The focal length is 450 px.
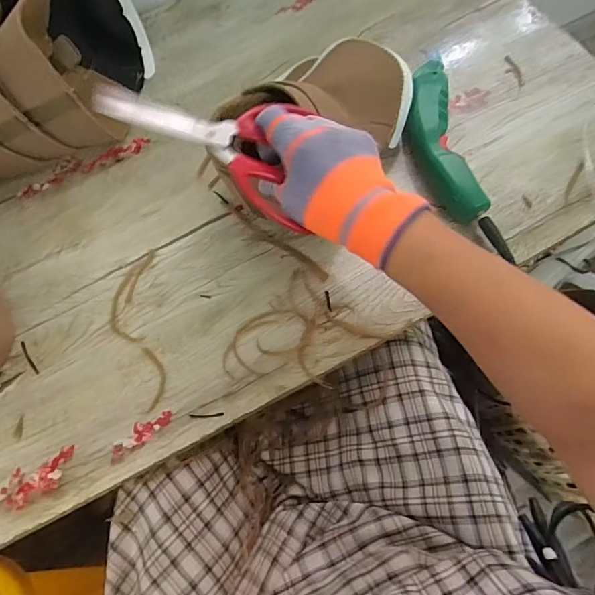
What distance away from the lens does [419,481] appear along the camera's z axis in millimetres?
437

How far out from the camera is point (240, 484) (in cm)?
46.7

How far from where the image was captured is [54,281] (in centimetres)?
50.0

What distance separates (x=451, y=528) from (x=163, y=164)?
20.05 inches

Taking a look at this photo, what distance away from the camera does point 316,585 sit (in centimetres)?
38.3

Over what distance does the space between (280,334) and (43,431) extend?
9.77 inches

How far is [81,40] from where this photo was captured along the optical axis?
56.5 centimetres

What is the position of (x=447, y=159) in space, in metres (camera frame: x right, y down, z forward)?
(0.166, -0.153, 0.497)

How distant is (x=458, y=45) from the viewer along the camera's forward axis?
1.990 ft

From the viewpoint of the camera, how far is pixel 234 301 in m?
0.477

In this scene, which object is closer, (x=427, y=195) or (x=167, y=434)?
(x=167, y=434)

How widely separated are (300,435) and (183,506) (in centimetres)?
14.8

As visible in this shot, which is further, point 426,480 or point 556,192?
point 556,192

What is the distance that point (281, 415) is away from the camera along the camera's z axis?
52.6 cm

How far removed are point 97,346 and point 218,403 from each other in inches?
5.68

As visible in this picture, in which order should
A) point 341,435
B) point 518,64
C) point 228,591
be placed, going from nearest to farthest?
point 228,591 → point 341,435 → point 518,64

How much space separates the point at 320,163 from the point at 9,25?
375mm

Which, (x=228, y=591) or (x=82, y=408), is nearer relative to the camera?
(x=228, y=591)

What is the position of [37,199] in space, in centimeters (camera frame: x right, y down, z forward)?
(-31.8, -12.0, 54.8)

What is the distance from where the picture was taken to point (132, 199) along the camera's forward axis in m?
0.537

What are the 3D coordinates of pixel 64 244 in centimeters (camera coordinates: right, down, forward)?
(-27.0, -6.1, 51.9)

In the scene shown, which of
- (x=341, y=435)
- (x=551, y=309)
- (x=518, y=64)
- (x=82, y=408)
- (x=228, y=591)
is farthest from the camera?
(x=518, y=64)

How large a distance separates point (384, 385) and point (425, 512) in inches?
4.89
